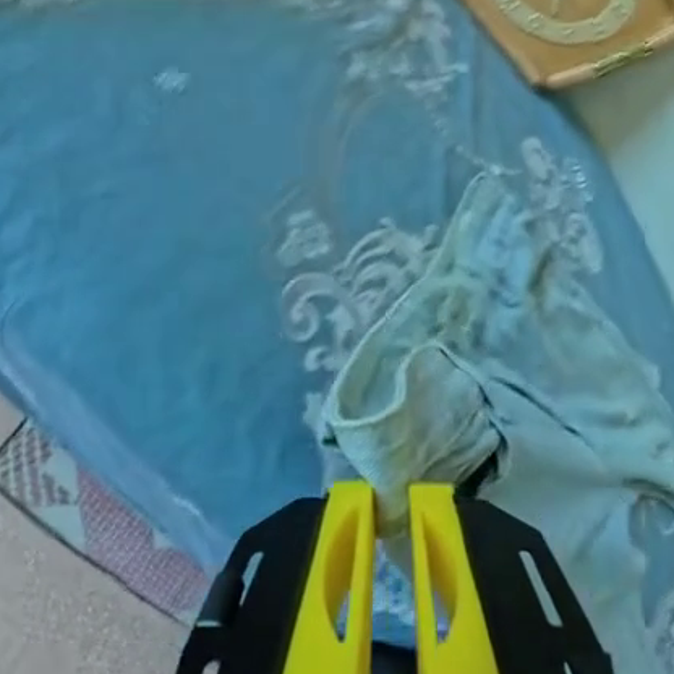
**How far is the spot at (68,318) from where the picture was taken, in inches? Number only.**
10.2

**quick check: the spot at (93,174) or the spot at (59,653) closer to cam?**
spot at (93,174)

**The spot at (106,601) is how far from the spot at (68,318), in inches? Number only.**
23.2

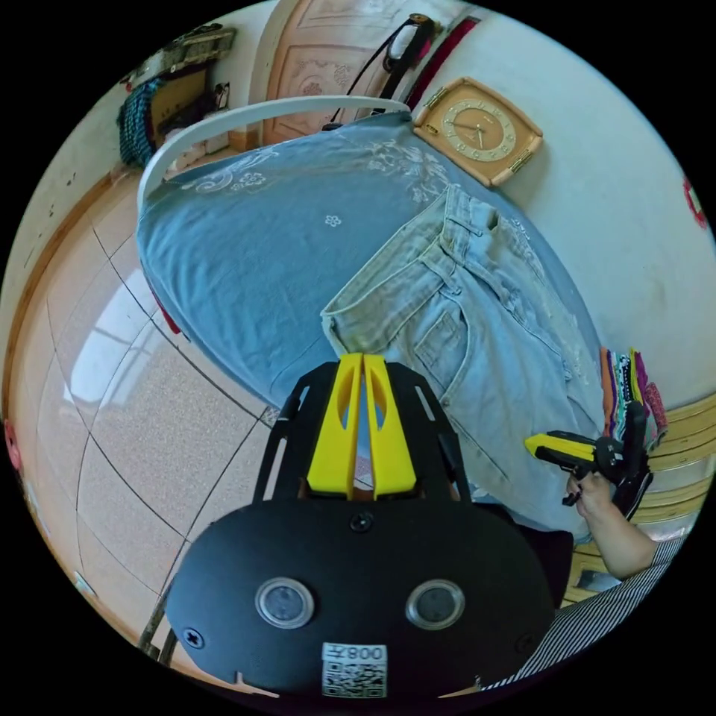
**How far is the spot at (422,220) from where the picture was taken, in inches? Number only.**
11.5

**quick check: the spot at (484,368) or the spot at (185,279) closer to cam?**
spot at (185,279)

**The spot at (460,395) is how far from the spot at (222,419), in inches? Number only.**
27.8

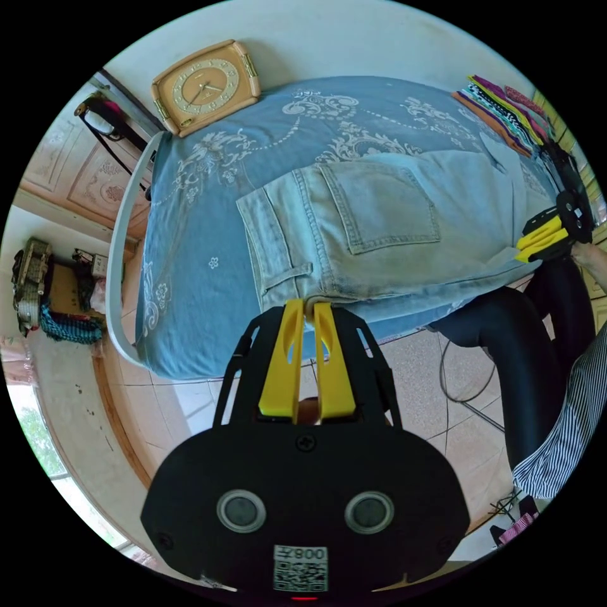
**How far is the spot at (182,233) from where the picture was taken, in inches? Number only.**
12.4

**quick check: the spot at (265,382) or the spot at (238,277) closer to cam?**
spot at (265,382)

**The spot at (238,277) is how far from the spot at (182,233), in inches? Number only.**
7.8

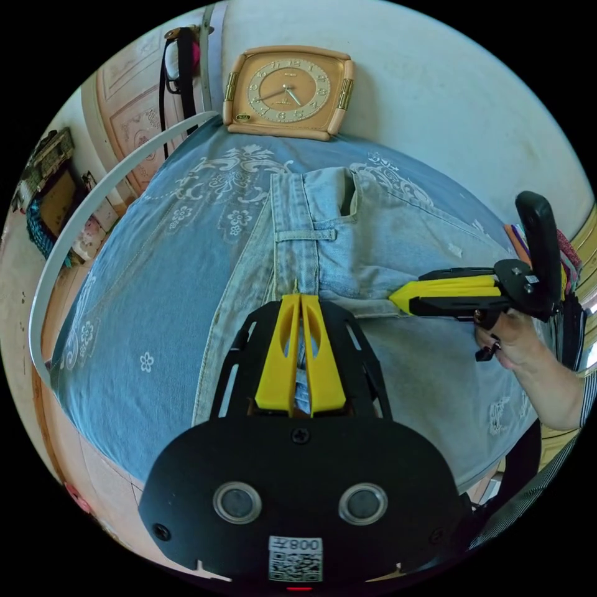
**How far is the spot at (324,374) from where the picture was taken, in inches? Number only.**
2.8

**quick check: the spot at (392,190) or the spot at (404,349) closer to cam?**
spot at (404,349)

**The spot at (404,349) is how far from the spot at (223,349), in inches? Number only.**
7.7

